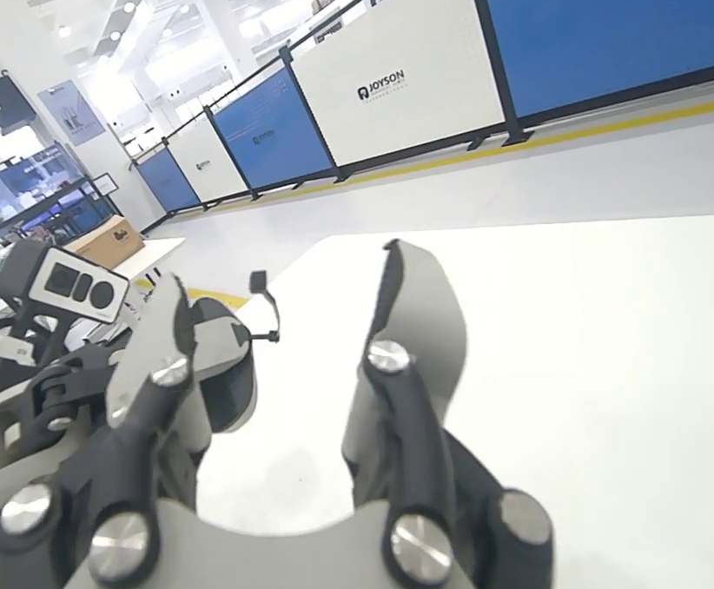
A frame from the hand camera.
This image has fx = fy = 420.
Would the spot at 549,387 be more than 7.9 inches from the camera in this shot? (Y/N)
Y
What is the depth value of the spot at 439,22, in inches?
The depth is 85.6 inches.
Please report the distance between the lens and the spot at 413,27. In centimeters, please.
The depth is 224.6 centimeters.
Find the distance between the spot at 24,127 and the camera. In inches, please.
156.5 inches or so.
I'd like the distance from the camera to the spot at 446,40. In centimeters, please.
Somewhere near 222.2 centimeters.
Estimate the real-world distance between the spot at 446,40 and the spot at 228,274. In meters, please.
Just about 1.837 meters.
